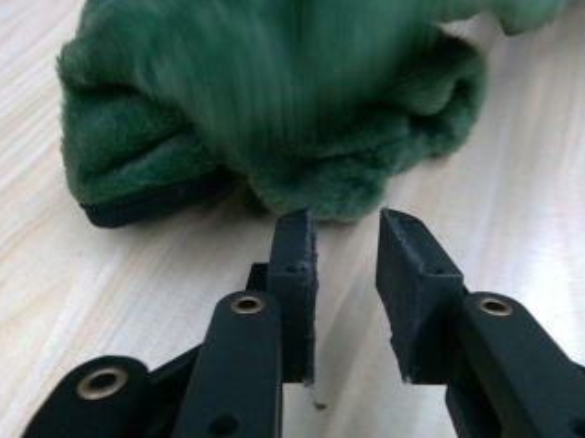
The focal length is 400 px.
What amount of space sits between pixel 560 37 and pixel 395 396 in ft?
0.66

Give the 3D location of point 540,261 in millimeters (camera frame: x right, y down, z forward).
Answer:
(88, 15, 136)

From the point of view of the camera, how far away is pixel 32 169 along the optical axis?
0.570 ft

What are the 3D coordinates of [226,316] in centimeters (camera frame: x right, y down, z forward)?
(-1.1, 1.7, 6.9)

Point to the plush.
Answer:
(272, 109)

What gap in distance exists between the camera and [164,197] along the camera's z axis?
136 millimetres

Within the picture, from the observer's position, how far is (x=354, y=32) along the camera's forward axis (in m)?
0.11

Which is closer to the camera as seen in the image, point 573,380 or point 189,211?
point 573,380

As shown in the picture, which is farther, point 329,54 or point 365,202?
point 365,202

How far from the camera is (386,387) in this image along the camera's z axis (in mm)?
119

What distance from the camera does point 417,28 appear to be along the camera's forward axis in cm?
11.5

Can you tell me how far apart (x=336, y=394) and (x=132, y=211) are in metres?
0.09

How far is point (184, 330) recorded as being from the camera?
0.13 meters

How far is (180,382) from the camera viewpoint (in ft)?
0.22

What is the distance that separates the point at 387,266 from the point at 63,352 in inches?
4.25

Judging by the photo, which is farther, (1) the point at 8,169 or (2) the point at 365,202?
(1) the point at 8,169

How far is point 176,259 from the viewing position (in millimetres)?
146

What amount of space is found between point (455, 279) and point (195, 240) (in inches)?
3.99
